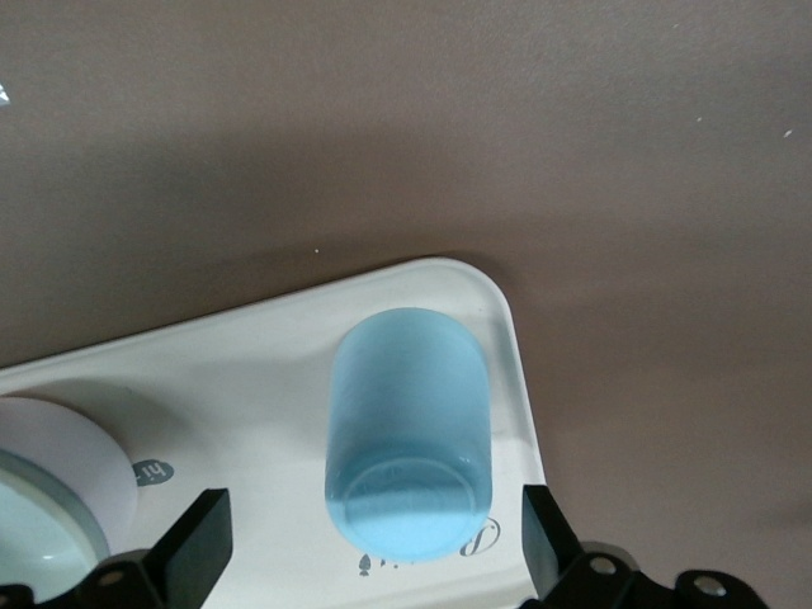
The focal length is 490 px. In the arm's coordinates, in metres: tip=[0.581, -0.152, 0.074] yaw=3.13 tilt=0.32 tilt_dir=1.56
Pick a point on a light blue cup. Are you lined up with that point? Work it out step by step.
Light blue cup: pixel (407, 485)
Where the gripper would land: (379, 495)
Error right in the image ≈ 0.010 m
Error up in the image ≈ 0.019 m
Image right, in the arm's axes = (cos(yaw), sin(yaw)) = (cos(3.13), sin(3.13)) = (-1.000, 0.012)
Image up, in the arm's axes = (-sin(yaw), cos(yaw)) = (-0.012, -1.000)
Move = error right × image right + error up × image up = 0.010 × (-1.000, 0.012) + 0.019 × (-0.012, -1.000) = (-0.010, -0.019) m
Target = tip + move = (0.581, -0.152) + (-0.010, -0.019) = (0.571, -0.171) m
Length of the move = √((-0.010)² + (-0.019)²) = 0.021 m
Lined up (within 0.02 m)? 0.021 ≥ 0.02, so no
